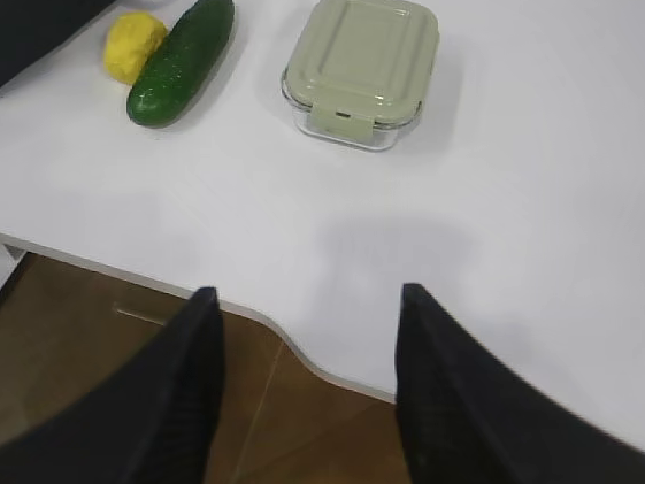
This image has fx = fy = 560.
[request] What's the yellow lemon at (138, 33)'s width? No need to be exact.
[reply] about 4cm
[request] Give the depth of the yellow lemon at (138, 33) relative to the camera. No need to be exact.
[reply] about 46cm
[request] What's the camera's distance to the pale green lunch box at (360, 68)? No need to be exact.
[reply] about 43cm
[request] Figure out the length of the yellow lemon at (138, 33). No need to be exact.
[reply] about 6cm
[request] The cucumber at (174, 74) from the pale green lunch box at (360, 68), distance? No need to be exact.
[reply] about 15cm
